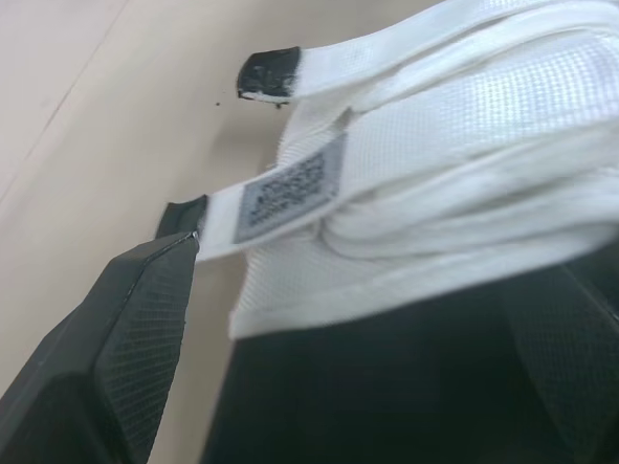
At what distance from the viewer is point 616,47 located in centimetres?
7.3

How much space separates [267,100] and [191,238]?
0.063 m

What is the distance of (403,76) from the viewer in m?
0.099

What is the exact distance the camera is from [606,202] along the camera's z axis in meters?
0.067

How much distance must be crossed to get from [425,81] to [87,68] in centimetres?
24.6

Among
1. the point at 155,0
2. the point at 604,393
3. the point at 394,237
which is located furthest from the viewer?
the point at 155,0

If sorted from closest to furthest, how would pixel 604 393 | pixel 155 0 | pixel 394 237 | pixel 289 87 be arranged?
pixel 604 393 < pixel 394 237 < pixel 289 87 < pixel 155 0

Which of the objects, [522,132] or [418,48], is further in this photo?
[418,48]

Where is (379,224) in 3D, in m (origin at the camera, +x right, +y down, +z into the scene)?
(0.014, -0.002, 0.083)

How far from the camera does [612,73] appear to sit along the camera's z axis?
0.226ft

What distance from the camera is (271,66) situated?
135mm

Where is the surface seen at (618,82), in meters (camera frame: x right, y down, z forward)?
(0.051, -0.025, 0.067)

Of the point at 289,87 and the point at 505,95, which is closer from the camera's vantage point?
the point at 505,95

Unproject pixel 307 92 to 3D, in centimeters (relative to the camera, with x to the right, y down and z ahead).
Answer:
(-0.1, -4.1, 12.0)

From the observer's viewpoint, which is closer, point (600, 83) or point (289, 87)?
point (600, 83)

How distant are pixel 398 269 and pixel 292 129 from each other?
0.062 metres

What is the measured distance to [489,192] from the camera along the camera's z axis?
71 millimetres

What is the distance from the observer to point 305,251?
10.0 cm

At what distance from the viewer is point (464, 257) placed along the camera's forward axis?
76 mm

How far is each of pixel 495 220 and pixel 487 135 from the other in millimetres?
15

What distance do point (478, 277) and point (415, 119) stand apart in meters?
0.034

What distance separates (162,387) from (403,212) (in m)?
0.056

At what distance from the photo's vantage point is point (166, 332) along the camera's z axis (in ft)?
0.260
